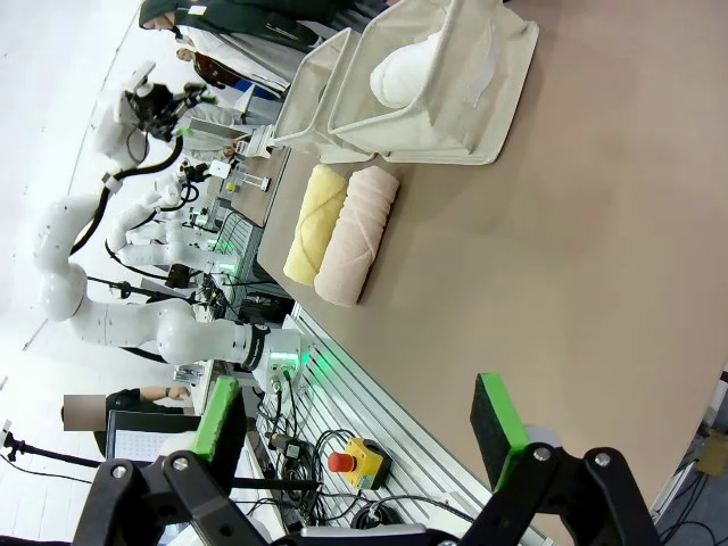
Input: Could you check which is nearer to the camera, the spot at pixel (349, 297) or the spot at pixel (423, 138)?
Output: spot at pixel (423, 138)
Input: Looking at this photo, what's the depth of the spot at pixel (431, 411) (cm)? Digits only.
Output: 46.2
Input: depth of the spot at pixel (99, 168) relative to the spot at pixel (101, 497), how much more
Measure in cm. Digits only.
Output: 439.6
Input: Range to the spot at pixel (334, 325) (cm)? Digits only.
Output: 70.5
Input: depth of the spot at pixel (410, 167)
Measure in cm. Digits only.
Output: 62.2
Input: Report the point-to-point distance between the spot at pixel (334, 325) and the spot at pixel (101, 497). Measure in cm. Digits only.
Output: 62.8
